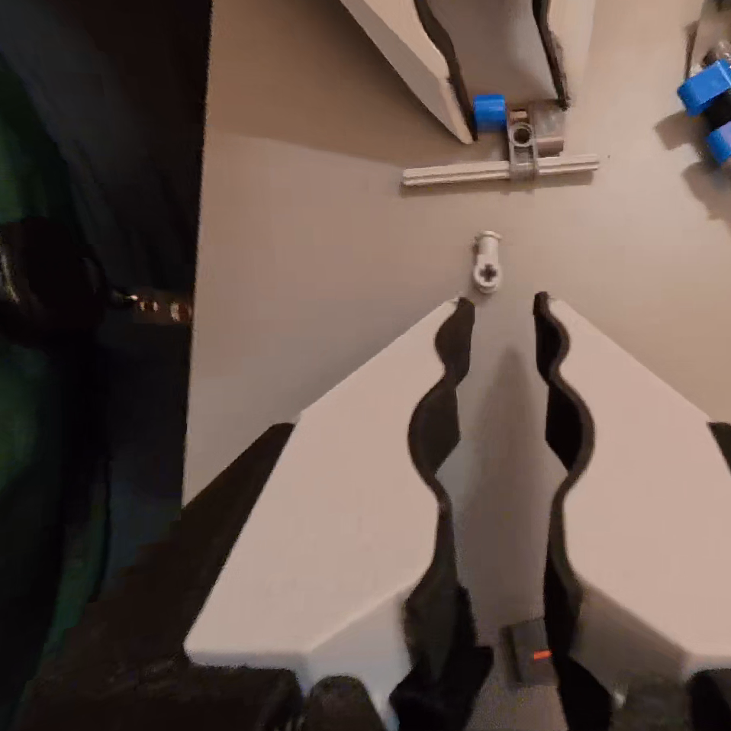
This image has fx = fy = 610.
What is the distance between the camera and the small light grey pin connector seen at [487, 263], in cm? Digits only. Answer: 16.4
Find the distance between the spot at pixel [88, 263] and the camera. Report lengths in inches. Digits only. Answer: 7.8
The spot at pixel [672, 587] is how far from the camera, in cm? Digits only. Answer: 6.4
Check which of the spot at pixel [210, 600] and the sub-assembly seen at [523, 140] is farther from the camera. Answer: sub-assembly seen at [523, 140]
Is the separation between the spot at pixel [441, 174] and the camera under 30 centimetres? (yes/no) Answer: Yes
